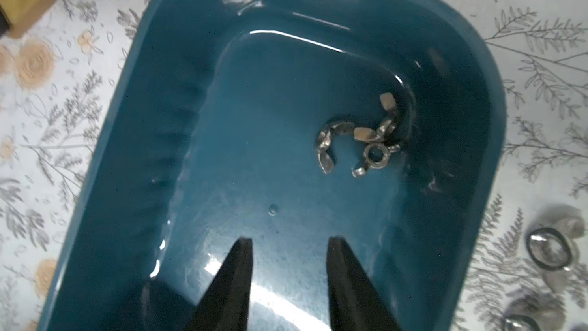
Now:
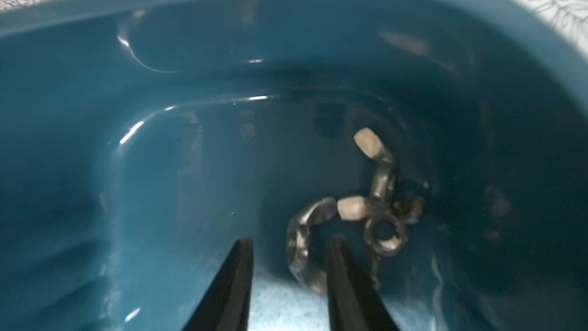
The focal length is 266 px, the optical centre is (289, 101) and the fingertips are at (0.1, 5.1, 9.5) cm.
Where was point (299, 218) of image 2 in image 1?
[331, 125]
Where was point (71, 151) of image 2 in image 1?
[215, 31]
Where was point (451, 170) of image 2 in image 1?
[428, 131]
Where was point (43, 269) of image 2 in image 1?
[180, 87]
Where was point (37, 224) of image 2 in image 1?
[186, 62]
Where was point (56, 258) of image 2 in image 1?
[184, 84]
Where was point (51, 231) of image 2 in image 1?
[189, 70]
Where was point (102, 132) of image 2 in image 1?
[229, 29]
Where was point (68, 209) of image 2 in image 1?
[197, 63]
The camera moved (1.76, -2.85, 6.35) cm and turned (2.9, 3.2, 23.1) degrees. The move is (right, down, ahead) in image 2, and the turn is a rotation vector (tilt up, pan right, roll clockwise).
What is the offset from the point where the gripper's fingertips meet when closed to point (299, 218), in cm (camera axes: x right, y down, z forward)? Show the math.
Match in image 1: (331, 125)
Lens distortion: small
Corrected for the turn = (331, 125) rotated by (-2.9, -3.2, -23.1) degrees = (325, 123)
Disparity in y = 123 - 218 = -95 px
Pixels from centre = 123 - 101 = 22 px
Depth = (focal length * move down - pixels from centre * move ahead) / disparity = (266 * (-2.85) - 22 * 6.35) / (-95) = (-758.1 - 139.7) / (-95) = -897.8 / (-95) = 9.5 cm
Right of the camera: about 0.4 cm
Down from the camera: about 3.9 cm
Offset = (right, down, depth) - fingertips = (0.4, 3.9, 9.5) - (0.1, 5.1, 9.5) = (0.3, -1.2, 0.0) cm
Between the fingers? maybe
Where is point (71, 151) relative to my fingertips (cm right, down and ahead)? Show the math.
Match in image 1: (215, 31)
Lens distortion: small
Corrected for the turn = (215, 31) rotated by (-2.9, -3.2, -23.1) degrees = (181, 81)
Disparity in x = 181 - 71 = 110 px
Pixels from centre = 181 - 289 = -108 px
Depth = (focal length * move right - pixels from centre * move ahead) / disparity = (266 * 1.76 - (-108) * 6.35) / 110 = (468.16 - (-685.8)) / 110 = 1153.96 / 110 = 10.5 cm
Right of the camera: about -8.6 cm
Down from the camera: about 1.8 cm
Offset = (right, down, depth) - fingertips = (-8.6, 1.8, 10.5) - (0.1, 5.1, 9.5) = (-8.7, -3.3, 1.0) cm
Between the fingers? no
